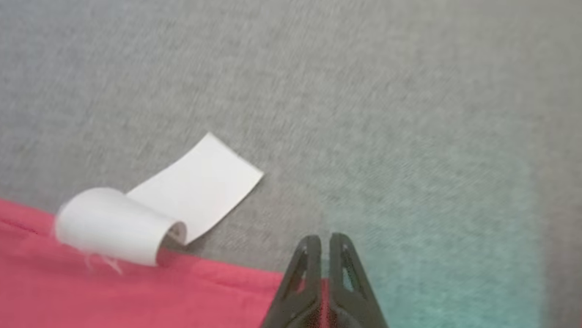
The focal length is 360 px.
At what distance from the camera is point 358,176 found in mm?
118

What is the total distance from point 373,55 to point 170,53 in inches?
3.08

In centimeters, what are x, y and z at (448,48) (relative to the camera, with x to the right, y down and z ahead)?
(6.4, -4.7, 15.0)

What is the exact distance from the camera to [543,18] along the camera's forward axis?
164 mm

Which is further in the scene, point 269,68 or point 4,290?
point 269,68

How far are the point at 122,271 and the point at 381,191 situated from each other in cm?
8.1

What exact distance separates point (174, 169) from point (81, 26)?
0.08 metres

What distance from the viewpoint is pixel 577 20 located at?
0.540 ft

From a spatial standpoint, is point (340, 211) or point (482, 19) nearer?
point (340, 211)

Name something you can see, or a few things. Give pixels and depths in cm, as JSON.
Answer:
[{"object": "white label", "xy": [158, 214], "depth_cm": 10.2}]

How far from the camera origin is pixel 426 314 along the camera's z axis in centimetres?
9.5

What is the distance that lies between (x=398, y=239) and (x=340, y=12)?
103 millimetres

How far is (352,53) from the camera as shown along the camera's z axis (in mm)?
148

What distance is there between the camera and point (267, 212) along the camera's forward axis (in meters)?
0.11

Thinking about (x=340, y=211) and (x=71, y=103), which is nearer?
(x=340, y=211)

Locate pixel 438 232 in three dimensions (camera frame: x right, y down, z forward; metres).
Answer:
(0.046, 0.021, 0.107)

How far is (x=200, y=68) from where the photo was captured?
0.14 m

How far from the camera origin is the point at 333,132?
5.01 inches
